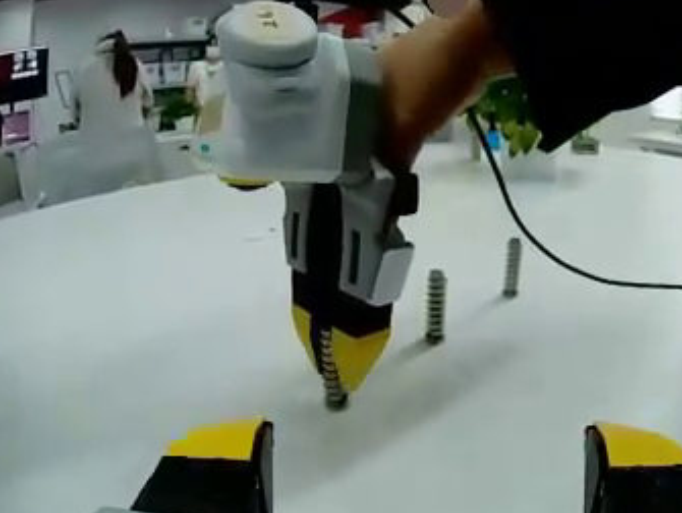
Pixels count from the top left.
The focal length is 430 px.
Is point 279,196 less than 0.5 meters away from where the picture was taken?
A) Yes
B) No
B
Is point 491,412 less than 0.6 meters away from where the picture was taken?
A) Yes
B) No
A
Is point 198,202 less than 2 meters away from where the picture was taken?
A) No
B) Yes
B
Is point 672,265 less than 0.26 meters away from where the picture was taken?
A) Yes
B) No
B
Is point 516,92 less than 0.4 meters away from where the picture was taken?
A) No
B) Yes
A
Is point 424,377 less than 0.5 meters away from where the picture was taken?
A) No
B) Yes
B
